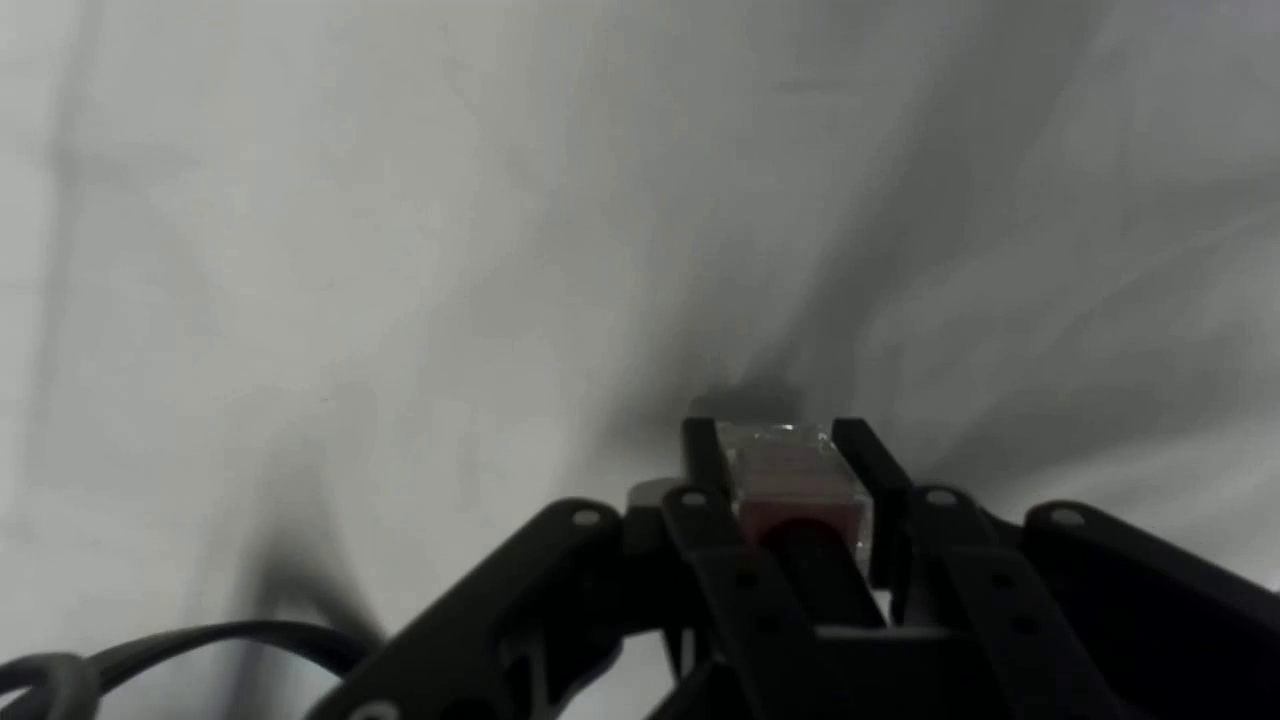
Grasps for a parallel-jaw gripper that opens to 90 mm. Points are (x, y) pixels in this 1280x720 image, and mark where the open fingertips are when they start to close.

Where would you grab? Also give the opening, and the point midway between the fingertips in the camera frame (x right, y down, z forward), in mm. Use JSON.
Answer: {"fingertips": [[186, 671], [311, 572]], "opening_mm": 49, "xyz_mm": [-100, 66, 186]}

